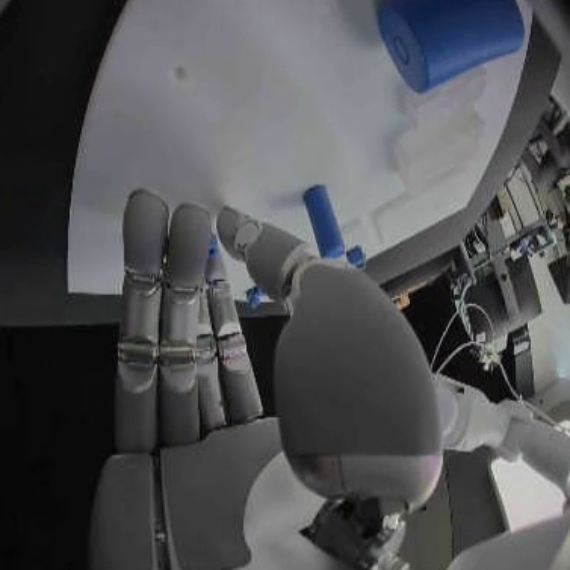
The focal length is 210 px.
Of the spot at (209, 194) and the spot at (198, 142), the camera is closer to the spot at (198, 142).
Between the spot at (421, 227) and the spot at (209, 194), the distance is thirty-one centimetres.
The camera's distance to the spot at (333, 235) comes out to twelve centimetres.
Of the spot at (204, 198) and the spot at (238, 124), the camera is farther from the spot at (204, 198).
